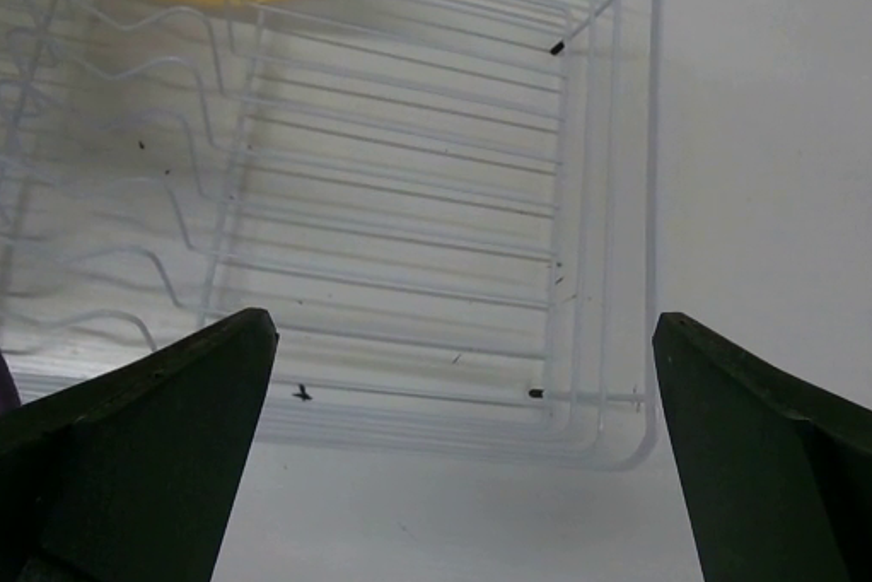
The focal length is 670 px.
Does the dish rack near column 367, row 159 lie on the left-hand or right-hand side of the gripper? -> Left
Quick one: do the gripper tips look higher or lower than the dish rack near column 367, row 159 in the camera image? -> Lower
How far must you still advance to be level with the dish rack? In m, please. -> 0.221 meters
